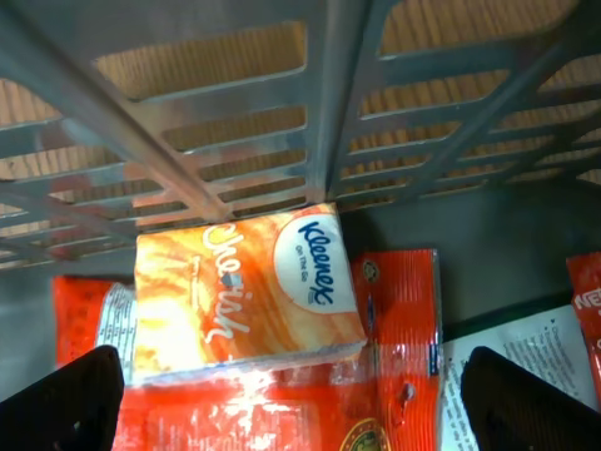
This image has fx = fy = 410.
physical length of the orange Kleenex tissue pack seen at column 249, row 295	7.1 centimeters.
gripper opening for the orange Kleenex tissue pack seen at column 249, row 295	4.5 centimeters.
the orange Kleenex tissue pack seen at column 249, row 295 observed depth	13.0 centimeters.
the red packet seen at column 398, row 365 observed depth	16.2 centimeters.
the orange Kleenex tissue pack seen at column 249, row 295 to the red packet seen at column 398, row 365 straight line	7.3 centimeters.
